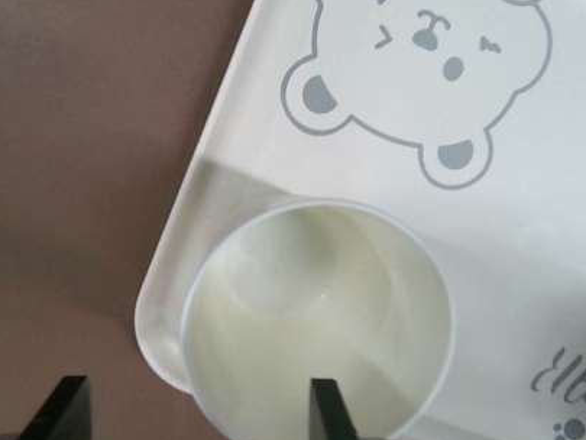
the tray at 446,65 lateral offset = 3.8 in to the right
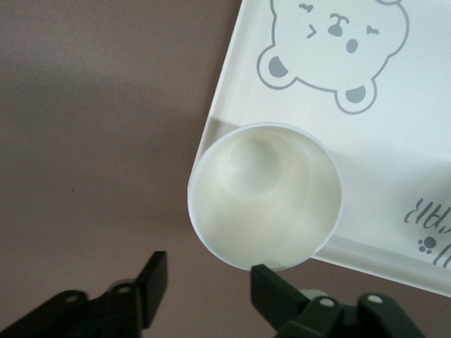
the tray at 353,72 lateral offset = 4.1 in to the right
